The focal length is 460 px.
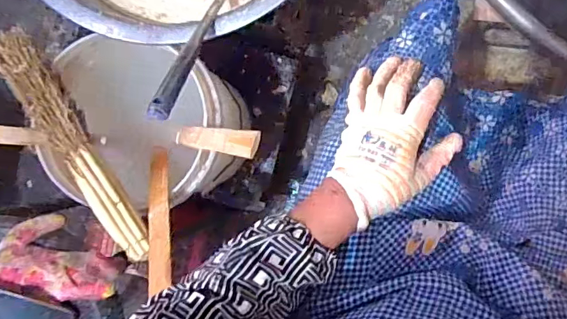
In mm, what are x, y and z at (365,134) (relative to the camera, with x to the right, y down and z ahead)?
(80, -23, 438)

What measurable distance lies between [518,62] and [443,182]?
540 millimetres

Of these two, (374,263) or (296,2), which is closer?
(374,263)

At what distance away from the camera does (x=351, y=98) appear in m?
0.476

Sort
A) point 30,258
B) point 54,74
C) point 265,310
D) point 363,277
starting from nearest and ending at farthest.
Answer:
point 265,310, point 363,277, point 30,258, point 54,74

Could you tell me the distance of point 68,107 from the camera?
660 mm

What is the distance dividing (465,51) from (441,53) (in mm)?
470

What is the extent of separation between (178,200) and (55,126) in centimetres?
17.8

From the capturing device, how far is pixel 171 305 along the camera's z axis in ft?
1.230

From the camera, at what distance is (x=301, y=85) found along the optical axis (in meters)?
0.960

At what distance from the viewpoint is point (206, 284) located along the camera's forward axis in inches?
14.98

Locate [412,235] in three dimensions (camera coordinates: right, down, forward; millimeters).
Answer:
(133, 77, 457)

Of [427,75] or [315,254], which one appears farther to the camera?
[427,75]

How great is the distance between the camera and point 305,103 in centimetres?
95.6

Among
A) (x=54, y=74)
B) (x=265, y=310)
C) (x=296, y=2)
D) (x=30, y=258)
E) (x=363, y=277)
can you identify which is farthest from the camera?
(x=296, y=2)

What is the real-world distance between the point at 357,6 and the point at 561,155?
2.023 ft

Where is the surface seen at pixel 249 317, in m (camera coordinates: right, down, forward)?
(-0.025, 0.128, 0.382)

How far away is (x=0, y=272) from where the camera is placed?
1.971 feet

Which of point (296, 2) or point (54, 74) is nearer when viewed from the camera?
point (54, 74)

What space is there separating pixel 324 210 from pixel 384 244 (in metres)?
0.078

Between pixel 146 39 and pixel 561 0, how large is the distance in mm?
552

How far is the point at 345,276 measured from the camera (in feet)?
1.479

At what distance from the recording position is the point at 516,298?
420 millimetres
